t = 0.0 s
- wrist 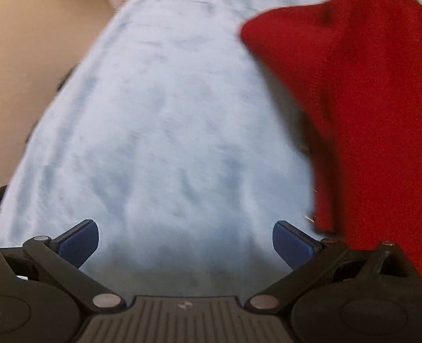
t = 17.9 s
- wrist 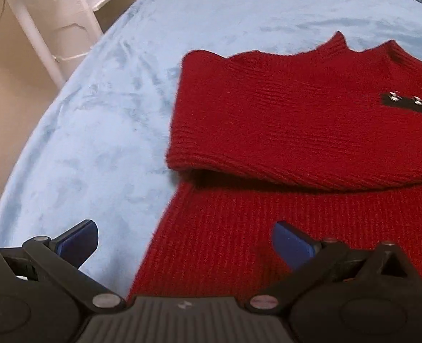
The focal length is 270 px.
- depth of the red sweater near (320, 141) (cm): 22
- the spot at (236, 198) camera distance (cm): 22
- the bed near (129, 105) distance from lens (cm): 33
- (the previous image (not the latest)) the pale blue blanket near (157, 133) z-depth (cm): 27
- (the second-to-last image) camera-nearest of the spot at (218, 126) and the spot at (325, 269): spot at (325, 269)
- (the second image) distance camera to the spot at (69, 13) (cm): 66
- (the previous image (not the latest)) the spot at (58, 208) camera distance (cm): 24
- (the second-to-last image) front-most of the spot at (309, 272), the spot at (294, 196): spot at (309, 272)
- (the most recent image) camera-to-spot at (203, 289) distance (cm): 18
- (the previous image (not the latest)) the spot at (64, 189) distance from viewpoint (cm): 25
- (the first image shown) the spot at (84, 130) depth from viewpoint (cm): 28
